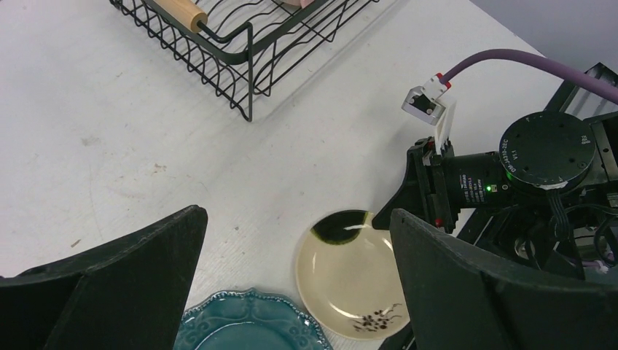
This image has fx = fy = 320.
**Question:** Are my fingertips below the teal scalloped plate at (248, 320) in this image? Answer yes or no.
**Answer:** no

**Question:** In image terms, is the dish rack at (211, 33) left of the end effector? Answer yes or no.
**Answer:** yes

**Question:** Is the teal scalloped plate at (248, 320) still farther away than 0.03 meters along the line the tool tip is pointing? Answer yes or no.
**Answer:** no

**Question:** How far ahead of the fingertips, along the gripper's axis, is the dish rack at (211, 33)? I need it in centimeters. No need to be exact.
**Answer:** ~16 centimeters

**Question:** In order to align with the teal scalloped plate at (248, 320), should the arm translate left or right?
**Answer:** left

